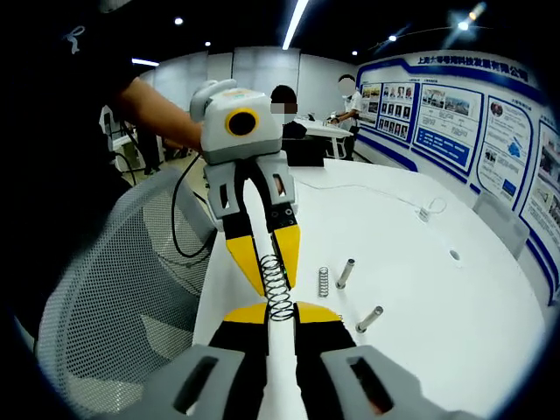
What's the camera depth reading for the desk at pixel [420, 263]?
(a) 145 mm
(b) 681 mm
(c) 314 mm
c
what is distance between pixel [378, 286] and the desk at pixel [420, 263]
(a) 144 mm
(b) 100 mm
a
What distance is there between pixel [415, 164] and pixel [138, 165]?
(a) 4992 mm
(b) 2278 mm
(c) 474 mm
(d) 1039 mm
a
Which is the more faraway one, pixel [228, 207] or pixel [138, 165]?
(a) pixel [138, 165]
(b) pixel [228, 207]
a
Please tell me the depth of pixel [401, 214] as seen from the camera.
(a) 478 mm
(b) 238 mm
a
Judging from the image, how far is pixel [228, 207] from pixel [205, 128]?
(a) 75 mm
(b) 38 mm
a
